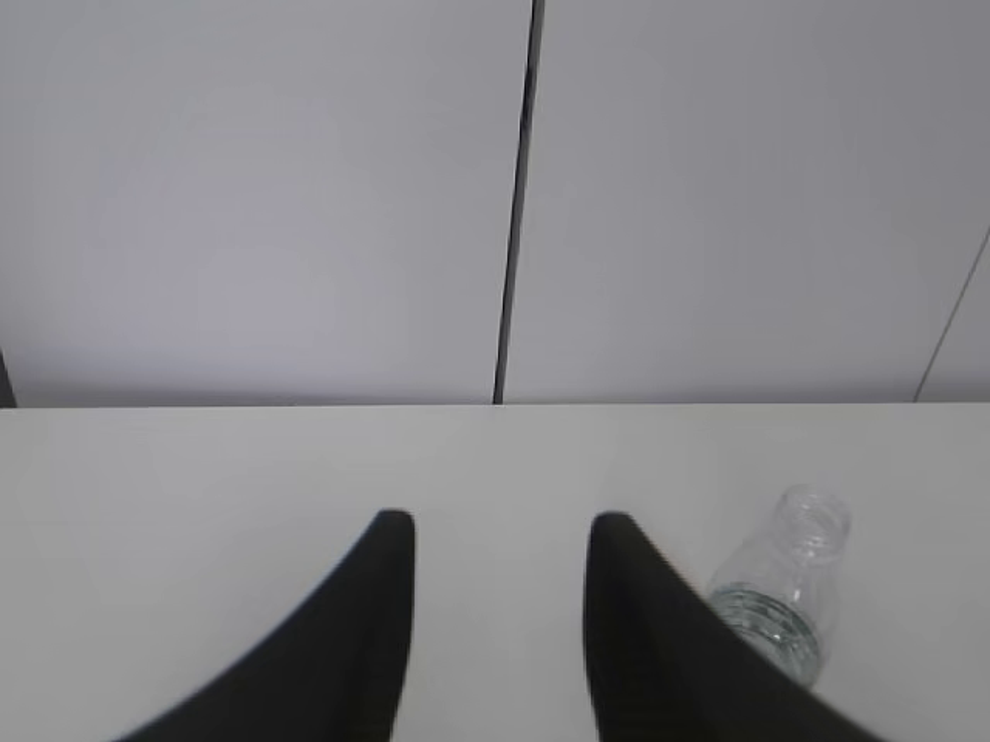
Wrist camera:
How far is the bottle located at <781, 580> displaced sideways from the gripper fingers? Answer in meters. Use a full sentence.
Lining my fingers up with the bottle located at <781, 580> takes a sideways move of 0.12 meters to the right.
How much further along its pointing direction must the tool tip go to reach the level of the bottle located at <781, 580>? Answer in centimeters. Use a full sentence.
The forward distance from the fingertips along the gripper's pointing direction to the bottle located at <781, 580> is 17 centimeters.
